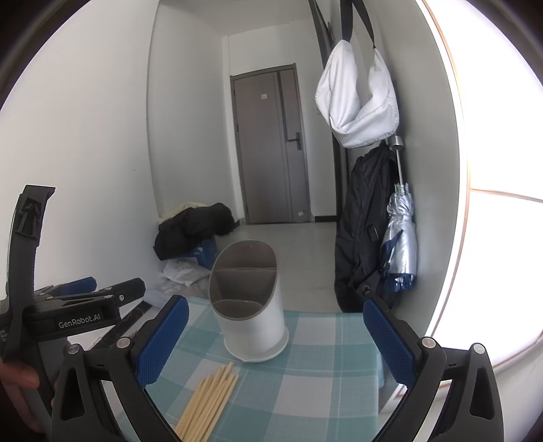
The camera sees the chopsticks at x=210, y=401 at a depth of 22.3 cm.
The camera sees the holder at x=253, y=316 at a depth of 26.6 cm.
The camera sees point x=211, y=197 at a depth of 203.1 cm.
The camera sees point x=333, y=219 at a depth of 249.0 cm.
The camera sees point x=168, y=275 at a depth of 120.7 cm.
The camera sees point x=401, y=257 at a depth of 36.4 cm.
